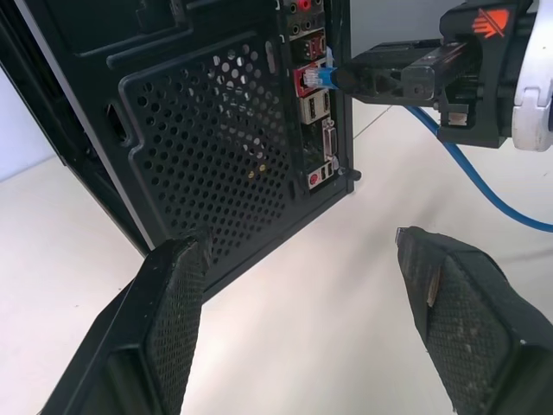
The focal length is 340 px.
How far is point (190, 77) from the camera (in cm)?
18.4
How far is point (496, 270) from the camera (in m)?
0.07
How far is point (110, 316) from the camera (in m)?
0.06
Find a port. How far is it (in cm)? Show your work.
Position in the image: (314, 108)
Edges: (313, 93), (315, 120)
Size in the image = √((315 − 313)² + (120 − 93)²) = 27 px
Real size ≈ 2.1 cm
Distance from the camera = focal length × real size ÷ size in the image = 340 × 2.1 ÷ 27 = 26.4 cm
